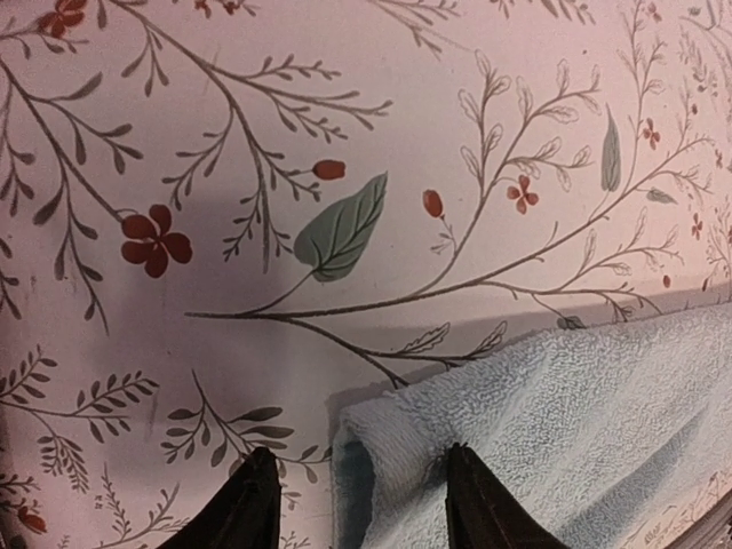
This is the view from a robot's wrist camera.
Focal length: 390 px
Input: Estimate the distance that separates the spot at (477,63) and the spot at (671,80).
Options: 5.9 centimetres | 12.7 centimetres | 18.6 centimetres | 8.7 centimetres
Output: 12.7 centimetres
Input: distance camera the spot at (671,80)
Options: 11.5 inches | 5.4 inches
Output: 5.4 inches
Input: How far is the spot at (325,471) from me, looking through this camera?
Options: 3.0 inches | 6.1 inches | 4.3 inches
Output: 4.3 inches
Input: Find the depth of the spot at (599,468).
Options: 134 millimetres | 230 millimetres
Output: 134 millimetres
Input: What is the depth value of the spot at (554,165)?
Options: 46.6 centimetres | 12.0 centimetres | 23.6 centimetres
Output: 12.0 centimetres
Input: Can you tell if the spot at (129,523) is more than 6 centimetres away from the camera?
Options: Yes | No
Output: Yes
